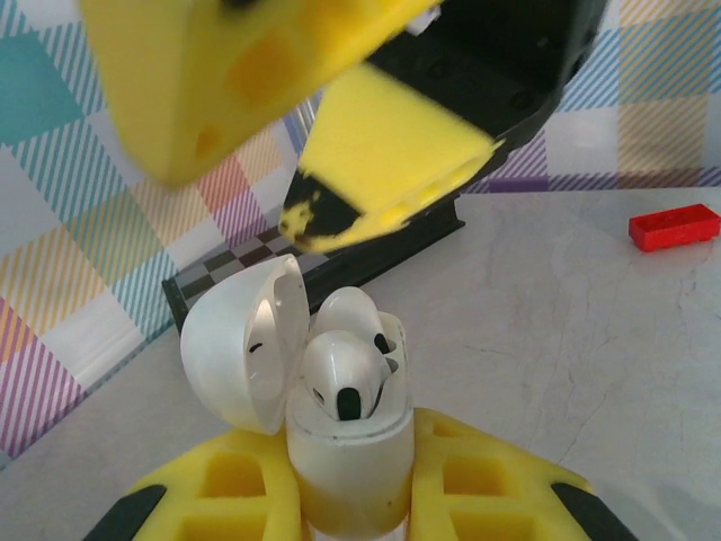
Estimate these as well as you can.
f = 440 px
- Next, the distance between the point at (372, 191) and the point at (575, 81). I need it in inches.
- It comes to 21.7in.
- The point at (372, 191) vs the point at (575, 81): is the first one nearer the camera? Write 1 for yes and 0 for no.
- 1
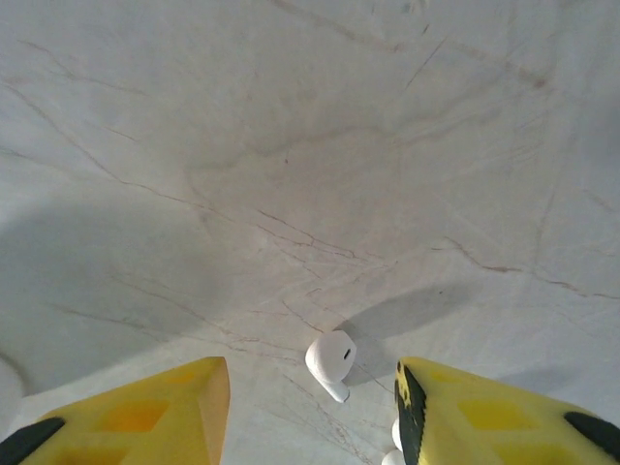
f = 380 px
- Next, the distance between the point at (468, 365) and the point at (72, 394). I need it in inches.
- It comes to 5.7in.
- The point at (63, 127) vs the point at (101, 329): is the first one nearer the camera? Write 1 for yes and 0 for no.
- 1
